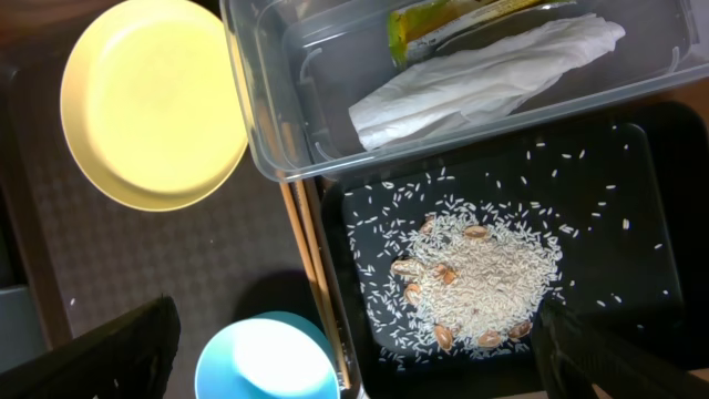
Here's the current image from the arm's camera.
- How far is it, along the gripper's heading, from the fingertips to the wrapper near (465, 20)? Give it in cm. Digits only.
= 22.4
- Is the wrapper near (465, 20) leftwards compared to the claw? (yes/no)
= no
